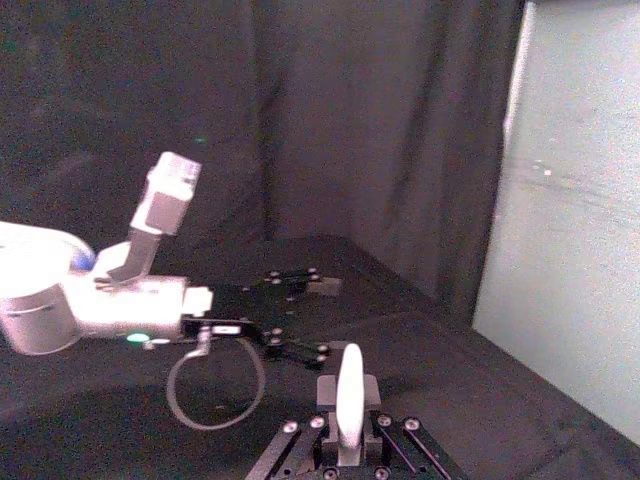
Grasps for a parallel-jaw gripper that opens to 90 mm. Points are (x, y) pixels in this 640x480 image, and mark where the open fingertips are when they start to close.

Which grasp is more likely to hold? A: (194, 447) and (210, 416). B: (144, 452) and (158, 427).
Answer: A

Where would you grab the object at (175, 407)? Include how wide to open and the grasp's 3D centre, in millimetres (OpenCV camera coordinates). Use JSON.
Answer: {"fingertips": [[199, 443], [208, 419]], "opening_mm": 28, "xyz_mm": [-110, 182, 375]}

